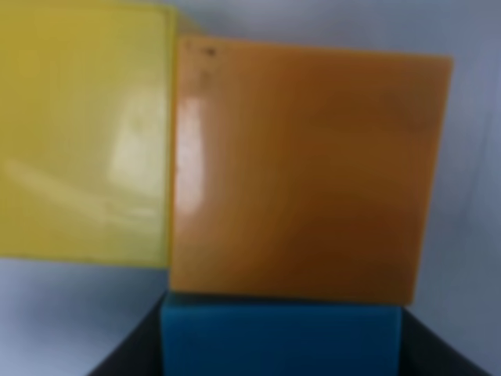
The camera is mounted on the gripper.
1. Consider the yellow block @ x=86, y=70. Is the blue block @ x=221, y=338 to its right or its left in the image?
Right.
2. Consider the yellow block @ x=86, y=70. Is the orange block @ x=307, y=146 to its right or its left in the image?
Right.
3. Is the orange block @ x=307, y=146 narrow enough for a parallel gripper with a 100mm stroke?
Yes.
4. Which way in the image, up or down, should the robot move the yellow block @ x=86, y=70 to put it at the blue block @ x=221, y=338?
Down.
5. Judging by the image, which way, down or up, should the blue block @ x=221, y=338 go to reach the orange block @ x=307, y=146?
Up.
